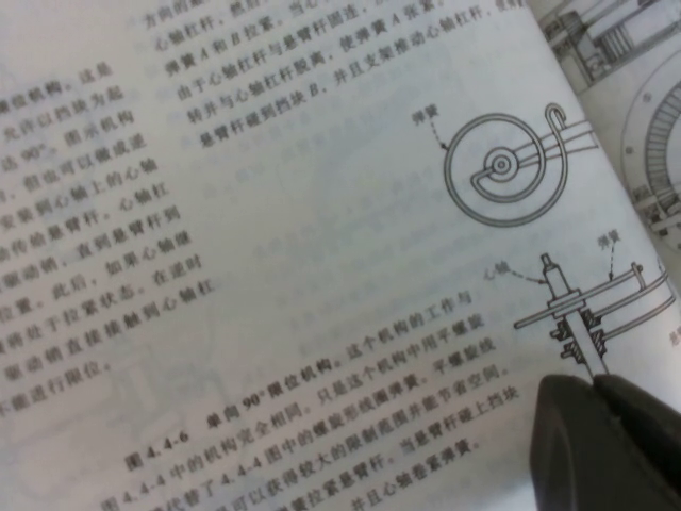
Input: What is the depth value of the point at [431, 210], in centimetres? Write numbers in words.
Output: Fourteen centimetres
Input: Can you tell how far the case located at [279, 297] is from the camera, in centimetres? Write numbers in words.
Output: No case visible
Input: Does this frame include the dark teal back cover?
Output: No
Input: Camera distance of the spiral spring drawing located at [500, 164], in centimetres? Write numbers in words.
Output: Fourteen centimetres
